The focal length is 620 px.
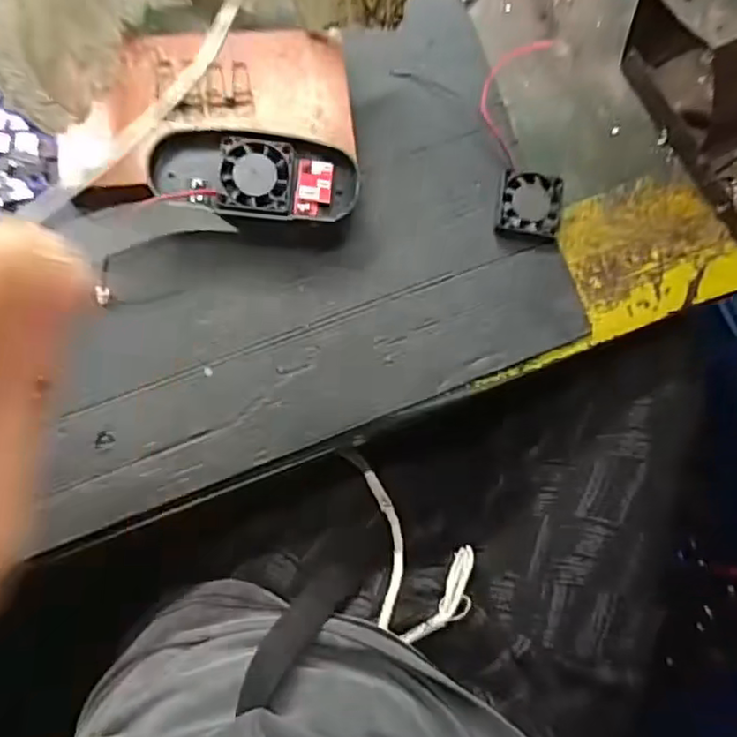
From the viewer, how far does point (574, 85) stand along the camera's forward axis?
425 millimetres

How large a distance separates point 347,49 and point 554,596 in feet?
1.27

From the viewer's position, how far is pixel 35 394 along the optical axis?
0.14 metres

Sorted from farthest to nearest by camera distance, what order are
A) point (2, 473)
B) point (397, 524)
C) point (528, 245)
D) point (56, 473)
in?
point (397, 524) > point (528, 245) > point (56, 473) > point (2, 473)

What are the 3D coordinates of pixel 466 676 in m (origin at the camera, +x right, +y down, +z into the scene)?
(0.068, 0.214, 0.427)

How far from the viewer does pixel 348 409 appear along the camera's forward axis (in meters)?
0.37

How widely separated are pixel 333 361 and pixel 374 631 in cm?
18.5

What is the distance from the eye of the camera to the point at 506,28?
1.384 feet

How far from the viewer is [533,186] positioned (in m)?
0.40

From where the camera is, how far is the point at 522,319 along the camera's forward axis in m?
0.39

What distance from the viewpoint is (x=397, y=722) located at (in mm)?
373

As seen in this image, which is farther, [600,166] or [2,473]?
[600,166]

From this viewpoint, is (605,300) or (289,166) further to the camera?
(605,300)

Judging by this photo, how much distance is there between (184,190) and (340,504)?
250 millimetres

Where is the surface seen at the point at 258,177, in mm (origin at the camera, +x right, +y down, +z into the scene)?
(-62, -107, 352)

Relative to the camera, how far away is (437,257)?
1.295 ft

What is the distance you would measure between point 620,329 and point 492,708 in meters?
0.26

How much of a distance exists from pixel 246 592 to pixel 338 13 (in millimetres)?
366

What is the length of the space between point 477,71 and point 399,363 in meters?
0.20

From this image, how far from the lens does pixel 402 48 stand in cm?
40.9

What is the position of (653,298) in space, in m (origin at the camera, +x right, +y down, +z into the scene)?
(0.182, -0.044, 0.403)

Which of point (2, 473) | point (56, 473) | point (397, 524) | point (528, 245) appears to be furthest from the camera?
point (397, 524)
